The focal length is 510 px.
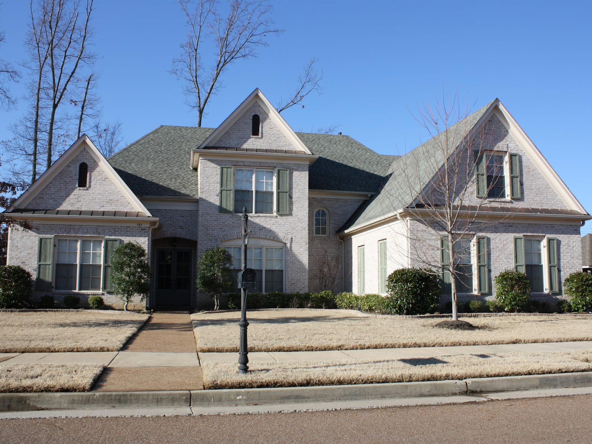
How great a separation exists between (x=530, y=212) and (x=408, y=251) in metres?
5.08

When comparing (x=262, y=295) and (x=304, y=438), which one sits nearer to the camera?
(x=304, y=438)

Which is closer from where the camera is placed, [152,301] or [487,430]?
[487,430]

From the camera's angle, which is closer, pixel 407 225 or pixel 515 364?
pixel 515 364

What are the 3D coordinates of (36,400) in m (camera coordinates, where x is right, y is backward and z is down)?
(-3.07, -6.08, 2.12)

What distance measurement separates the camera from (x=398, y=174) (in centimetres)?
2136

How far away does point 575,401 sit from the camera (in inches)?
265

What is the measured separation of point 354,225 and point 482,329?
792cm

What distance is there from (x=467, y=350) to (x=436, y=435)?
5037mm

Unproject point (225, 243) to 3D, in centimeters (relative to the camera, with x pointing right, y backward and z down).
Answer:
(-273, -1975, 81)

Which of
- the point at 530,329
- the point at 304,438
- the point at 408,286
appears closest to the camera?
the point at 304,438

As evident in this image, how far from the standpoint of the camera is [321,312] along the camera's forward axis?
17.6 metres

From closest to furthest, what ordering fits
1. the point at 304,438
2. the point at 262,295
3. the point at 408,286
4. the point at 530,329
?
the point at 304,438
the point at 530,329
the point at 408,286
the point at 262,295

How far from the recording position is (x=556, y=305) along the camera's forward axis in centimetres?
1803

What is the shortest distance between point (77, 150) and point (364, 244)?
36.6ft

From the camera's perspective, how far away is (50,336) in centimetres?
1065

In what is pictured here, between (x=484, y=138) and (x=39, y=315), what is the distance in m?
15.7

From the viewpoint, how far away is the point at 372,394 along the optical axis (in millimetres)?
6738

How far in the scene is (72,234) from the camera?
58.8 feet

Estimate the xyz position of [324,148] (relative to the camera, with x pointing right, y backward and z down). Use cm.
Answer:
(140, -2539, -365)

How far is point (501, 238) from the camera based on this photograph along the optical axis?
58.8 ft

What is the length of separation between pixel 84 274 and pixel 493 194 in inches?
586

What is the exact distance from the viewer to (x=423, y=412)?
20.2ft
